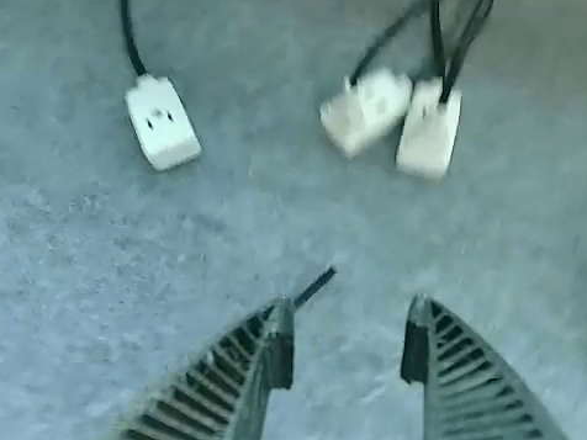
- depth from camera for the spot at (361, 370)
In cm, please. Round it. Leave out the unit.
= 30
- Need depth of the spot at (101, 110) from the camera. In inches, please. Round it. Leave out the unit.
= 14
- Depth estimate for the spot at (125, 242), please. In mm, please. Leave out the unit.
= 330
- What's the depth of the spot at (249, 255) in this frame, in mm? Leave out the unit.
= 321
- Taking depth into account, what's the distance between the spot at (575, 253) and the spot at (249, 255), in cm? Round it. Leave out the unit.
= 18
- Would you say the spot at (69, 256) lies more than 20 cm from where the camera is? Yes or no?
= Yes.
